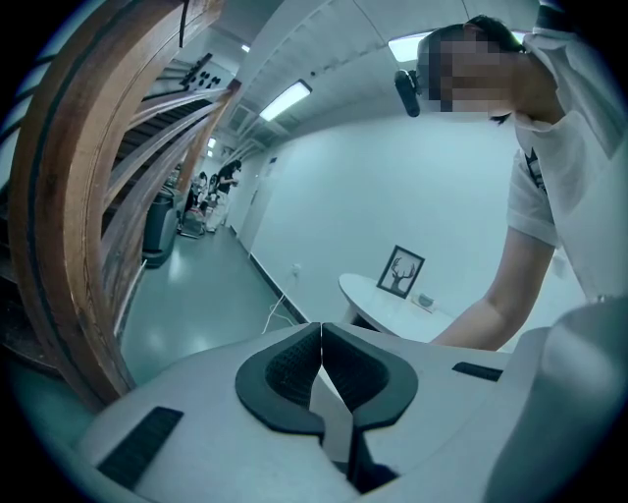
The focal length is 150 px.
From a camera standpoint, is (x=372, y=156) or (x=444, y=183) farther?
(x=372, y=156)

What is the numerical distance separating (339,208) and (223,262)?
1.685 meters

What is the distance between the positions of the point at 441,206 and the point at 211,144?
5.218 metres

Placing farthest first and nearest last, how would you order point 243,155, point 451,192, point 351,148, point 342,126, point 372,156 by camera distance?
point 243,155
point 342,126
point 351,148
point 372,156
point 451,192

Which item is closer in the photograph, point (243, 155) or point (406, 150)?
point (406, 150)

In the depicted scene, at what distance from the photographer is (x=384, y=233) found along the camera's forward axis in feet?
3.178

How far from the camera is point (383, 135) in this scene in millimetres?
1092

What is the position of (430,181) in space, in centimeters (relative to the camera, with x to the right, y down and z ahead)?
(73.4, -45.9, 79.5)

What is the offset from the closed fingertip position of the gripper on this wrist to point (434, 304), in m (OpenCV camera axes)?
(0.496, 0.181, 0.425)

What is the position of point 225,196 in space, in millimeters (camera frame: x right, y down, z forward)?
(-1981, -1133, 2733)

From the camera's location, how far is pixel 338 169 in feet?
4.556

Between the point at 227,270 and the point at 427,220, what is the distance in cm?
209.2

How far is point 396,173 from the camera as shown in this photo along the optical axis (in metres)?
0.966

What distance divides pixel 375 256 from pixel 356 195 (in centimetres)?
54.2

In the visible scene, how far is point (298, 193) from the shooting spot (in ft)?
5.801

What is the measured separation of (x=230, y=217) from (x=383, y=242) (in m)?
4.520

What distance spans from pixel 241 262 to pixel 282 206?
3.439ft

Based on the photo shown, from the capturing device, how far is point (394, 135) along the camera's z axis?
101.0cm

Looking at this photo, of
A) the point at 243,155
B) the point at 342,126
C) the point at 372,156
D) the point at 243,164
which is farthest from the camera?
the point at 243,164

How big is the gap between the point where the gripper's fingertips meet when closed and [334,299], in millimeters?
1086

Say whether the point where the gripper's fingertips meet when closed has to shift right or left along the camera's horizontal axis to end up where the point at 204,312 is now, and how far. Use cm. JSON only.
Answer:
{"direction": "left", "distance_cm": 90.4}

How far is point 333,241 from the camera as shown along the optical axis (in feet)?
4.128

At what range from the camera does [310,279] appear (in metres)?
1.350

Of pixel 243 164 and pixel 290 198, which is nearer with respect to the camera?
pixel 290 198

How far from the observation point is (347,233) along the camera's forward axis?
1172 mm

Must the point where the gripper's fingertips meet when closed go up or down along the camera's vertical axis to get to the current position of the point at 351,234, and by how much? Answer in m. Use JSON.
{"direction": "up", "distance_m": 0.181}

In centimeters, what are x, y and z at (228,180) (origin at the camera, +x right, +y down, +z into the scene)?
(-184.9, -143.1, 258.2)
